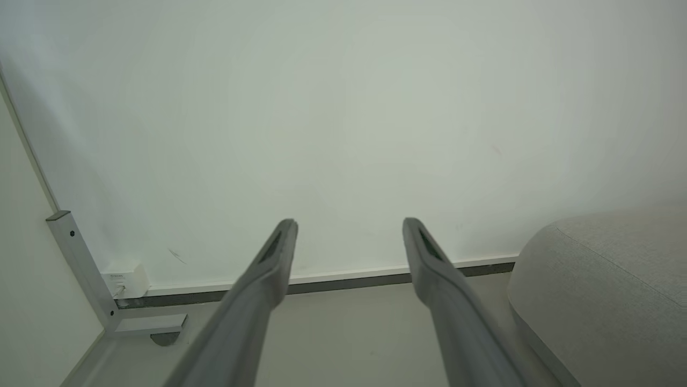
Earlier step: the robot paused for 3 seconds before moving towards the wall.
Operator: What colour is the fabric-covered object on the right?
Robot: It is light grey.
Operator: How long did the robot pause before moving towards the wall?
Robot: 3 seconds
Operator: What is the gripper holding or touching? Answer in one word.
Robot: Nothing
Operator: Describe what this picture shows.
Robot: Two grey gripper fingers point towards a plain pale wall, with a rounded grey fabric-covered object on the right and a metal bracket on a white panel at the left.
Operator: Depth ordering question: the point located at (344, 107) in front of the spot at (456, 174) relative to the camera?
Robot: yes
